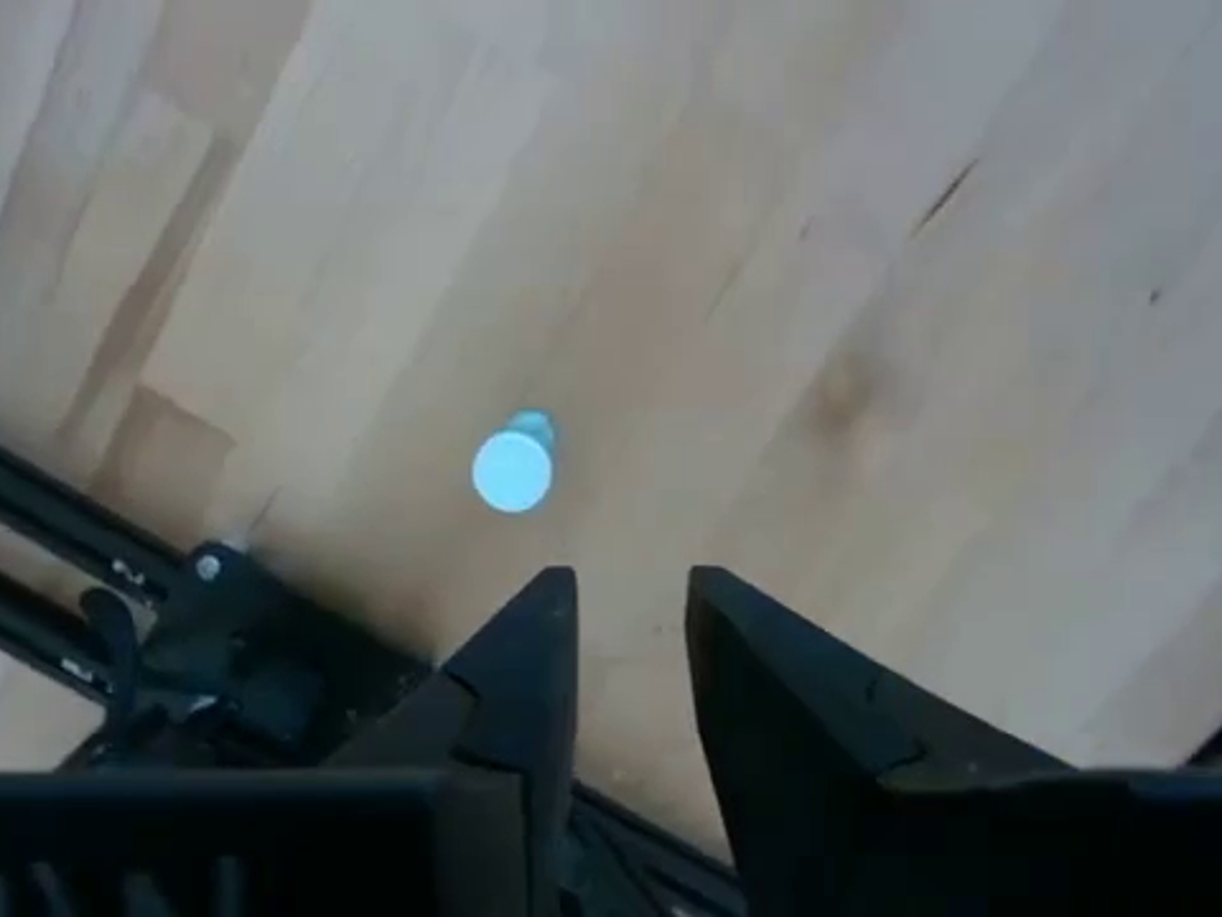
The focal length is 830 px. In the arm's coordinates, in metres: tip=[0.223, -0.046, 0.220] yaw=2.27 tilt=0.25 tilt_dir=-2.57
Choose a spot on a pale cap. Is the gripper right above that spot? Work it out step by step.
Pale cap: pixel (518, 472)
Going straight down, the gripper lands at: (556, 458)
Offset right in the picture ~ -0.016 m
Offset up in the picture ~ 0.000 m
Picture right, in the arm's axes = (cos(yaw), sin(yaw)) = (cos(2.27), sin(2.27)) = (-0.644, 0.765)
Picture up, in the arm's axes = (-sin(yaw), cos(yaw)) = (-0.765, -0.644)
Move = offset right * picture right + offset up * picture up = -0.016 * (-0.644, 0.765) + 0.000 * (-0.765, -0.644) = (0.010, -0.012) m
Goal = tip + move = (0.223, -0.046) + (0.010, -0.012) = (0.233, -0.058) m
Length of the move = sqrt(0.010**2 + (-0.012)**2) = 0.016 m
Lined up (within 0.02 m)? 0.016 < 0.02, so yes
